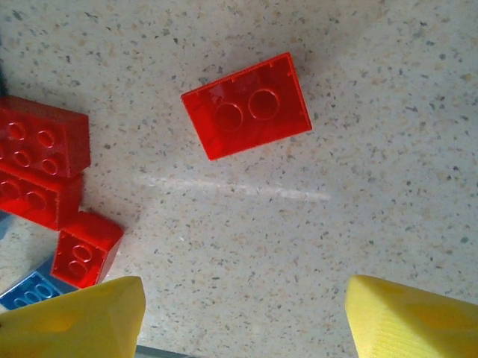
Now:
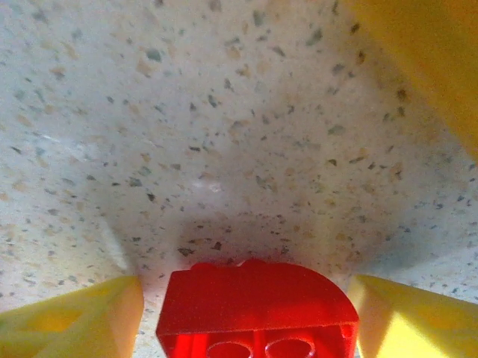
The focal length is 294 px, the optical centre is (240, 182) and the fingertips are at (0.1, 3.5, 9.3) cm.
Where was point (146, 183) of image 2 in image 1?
[171, 30]
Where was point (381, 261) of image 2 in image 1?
[330, 54]
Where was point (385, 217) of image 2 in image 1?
[317, 14]
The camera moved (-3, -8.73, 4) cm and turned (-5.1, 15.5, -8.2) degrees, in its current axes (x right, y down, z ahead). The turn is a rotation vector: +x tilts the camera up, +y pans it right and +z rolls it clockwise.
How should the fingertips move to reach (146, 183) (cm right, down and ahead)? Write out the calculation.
In image 1: (171, 30)
Lens distortion: small
Corrected for the turn = (171, 30) rotated by (5.1, -15.5, 8.2) degrees = (102, -39)
Parallax in y = -39 − 183 = -222 px
Pixels from centre = -39 − 182 = -221 px
Depth = (focal length × move down − pixels from centre × move ahead) / parallax = (294 × (-8.73) − (-221) × 4) / (-222) = (-2566.62 − (-884)) / (-222) = -1682.62 / (-222) = 7.6 cm
Right of the camera = (x − centre x) × depth / focal length = (146 − 240) × 7.6 / 294 = -2.4 cm
Down from the camera = (y − centre y) × depth / focal length = (183 − 182) × 7.6 / 294 = 0.0 cm
Offset = (right, down, depth) − fingertips = (-2.4, 0.0, 7.6) − (0.1, 3.5, 9.3) = (-2.5, -3.5, -1.7) cm
Between the fingers? no
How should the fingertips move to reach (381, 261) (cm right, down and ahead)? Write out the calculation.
In image 1: (330, 54)
Lens distortion: small
Corrected for the turn = (330, 54) rotated by (5.1, -15.5, 8.2) degrees = (269, 38)
Parallax in y = 38 − 261 = -223 px
Pixels from centre = 38 − 182 = -144 px
Depth = (focal length × move down − pixels from centre × move ahead) / parallax = (294 × (-8.73) − (-144) × 4) / (-223) = (-2566.62 − (-576)) / (-223) = -1990.62 / (-223) = 8.9 cm
Right of the camera = (x − centre x) × depth / focal length = (381 − 240) × 8.9 / 294 = 4.3 cm
Down from the camera = (y − centre y) × depth / focal length = (261 − 182) × 8.9 / 294 = 2.4 cm
Offset = (right, down, depth) − fingertips = (4.3, 2.4, 8.9) − (0.1, 3.5, 9.3) = (4.2, -1.1, -0.4) cm
Between the fingers? maybe
